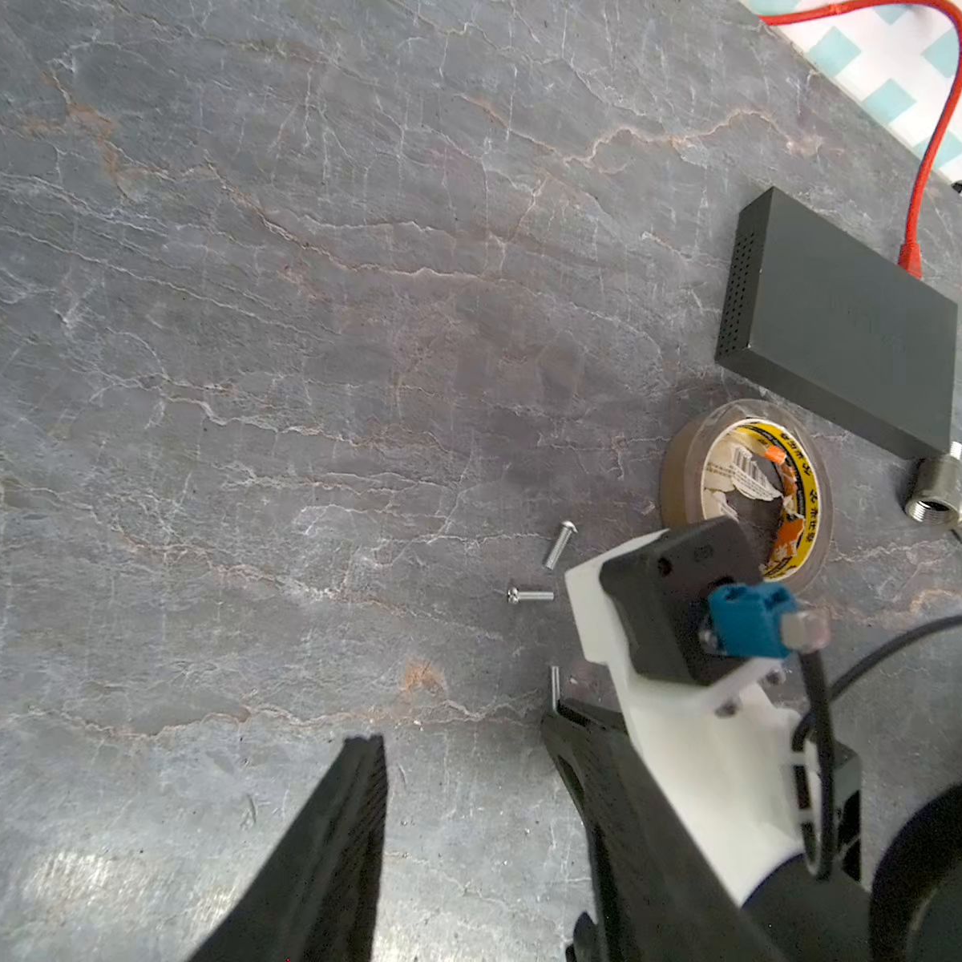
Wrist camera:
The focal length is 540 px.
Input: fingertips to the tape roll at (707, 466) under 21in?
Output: Yes.
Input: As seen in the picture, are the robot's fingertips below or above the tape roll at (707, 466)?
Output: Below.
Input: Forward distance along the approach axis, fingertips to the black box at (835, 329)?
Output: Approx. 9.7in.
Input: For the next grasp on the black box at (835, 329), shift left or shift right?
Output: Right.
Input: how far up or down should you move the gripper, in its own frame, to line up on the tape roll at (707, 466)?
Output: Down: 1.6in.
